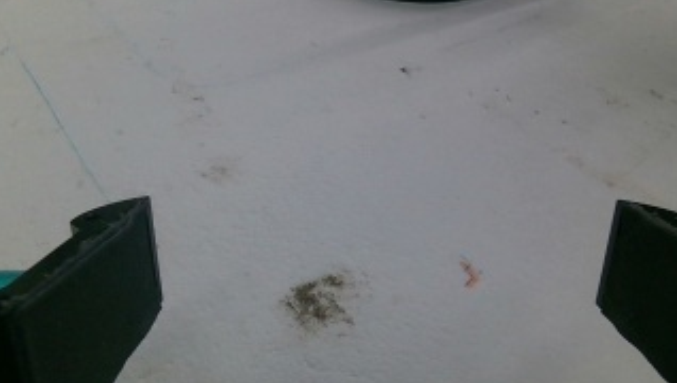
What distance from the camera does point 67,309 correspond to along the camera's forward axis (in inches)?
2.42

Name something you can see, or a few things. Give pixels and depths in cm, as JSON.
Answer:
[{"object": "small orange fleck", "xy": [471, 275], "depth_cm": 16.7}]

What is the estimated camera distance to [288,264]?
16.4cm

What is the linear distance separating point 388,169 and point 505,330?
8.3cm

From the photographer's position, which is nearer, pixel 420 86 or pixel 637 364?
pixel 637 364

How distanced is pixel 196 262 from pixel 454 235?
0.10m

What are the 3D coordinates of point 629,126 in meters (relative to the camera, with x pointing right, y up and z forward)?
(0.152, 0.034, 0.242)

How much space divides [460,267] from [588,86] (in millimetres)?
166

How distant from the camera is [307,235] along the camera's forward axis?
0.17 meters

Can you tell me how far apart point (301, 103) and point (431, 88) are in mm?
73

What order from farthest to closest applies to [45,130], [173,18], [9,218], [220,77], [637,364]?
[173,18], [220,77], [45,130], [9,218], [637,364]

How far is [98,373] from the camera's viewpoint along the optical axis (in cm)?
6.9

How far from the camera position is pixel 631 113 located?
251 mm

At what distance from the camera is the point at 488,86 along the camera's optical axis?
25.9 centimetres

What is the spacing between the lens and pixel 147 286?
0.288 ft

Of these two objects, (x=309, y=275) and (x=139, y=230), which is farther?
(x=309, y=275)

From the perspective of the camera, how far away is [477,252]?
175mm

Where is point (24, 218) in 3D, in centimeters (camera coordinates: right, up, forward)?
(-11.7, -1.0, 16.9)
